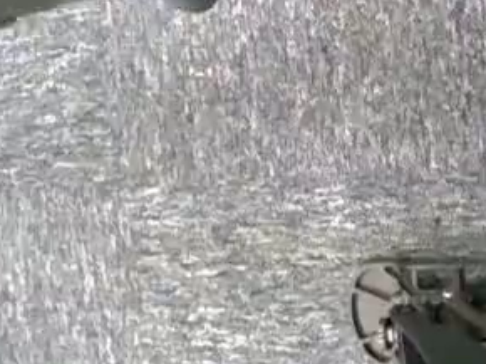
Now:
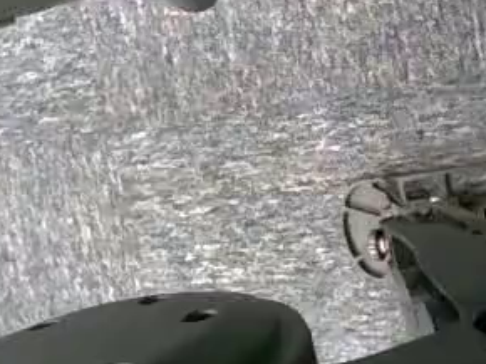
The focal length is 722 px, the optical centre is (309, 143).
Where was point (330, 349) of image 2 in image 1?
out of view
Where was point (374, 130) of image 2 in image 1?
[390, 212]
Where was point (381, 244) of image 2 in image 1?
[389, 333]
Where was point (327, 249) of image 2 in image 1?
[332, 326]
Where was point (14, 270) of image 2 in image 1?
[12, 310]
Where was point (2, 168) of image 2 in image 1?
[11, 207]
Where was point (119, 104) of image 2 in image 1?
[135, 158]
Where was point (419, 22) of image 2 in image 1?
[445, 111]
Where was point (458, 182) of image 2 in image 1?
[471, 274]
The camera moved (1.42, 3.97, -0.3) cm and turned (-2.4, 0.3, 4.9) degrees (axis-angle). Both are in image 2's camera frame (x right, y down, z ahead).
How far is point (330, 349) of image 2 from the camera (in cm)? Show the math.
Match in image 1: out of view, so can't triangulate
Depth ≈ 68.5 cm
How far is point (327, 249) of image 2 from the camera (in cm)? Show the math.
Match in image 1: (332, 326)
Lens distortion: small
With the camera's turn undone = (332, 326) rotated by (2.4, -0.3, -4.9) degrees = (342, 292)
Shift in y = 292 − 249 = 43 px
Pixels from centre = 292 − 143 = 149 px
Depth = (focal length × move down − pixels from centre × move ahead) ÷ shift = (722 × 3.97 − 149 × (-0.3)) ÷ 43 = (2866.34 − (-44.7)) ÷ 43 = 2911.04 ÷ 43 = 67.7 cm
